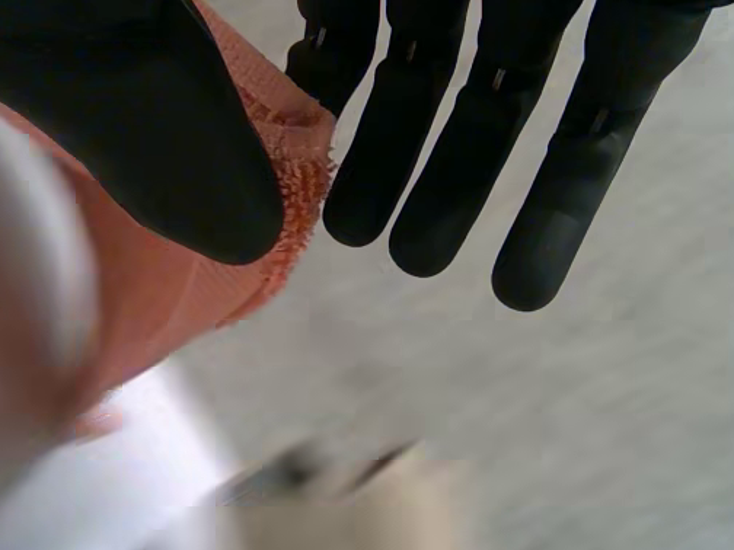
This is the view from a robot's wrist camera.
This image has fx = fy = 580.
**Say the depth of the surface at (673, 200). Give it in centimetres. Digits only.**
53.1

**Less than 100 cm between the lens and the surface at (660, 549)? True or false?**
true

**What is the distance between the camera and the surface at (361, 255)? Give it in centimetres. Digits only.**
53.6

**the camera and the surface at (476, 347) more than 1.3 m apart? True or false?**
false

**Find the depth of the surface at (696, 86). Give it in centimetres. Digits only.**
53.2

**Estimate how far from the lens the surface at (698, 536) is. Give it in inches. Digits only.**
20.7

